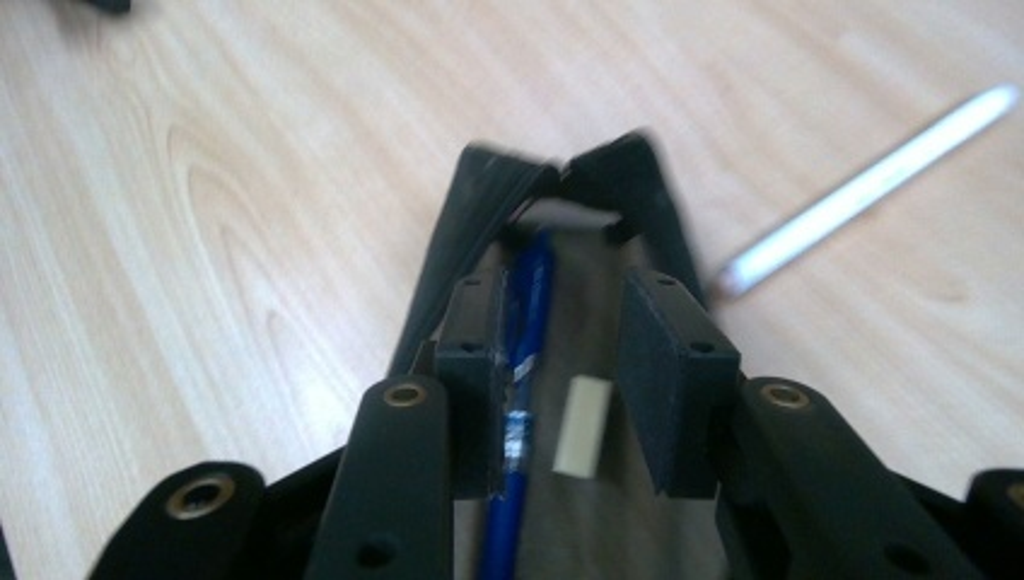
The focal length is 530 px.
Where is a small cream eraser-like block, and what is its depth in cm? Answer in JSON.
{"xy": [580, 424], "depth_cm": 18.1}
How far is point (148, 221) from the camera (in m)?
0.241
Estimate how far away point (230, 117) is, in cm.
25.6
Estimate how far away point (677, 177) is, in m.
0.224
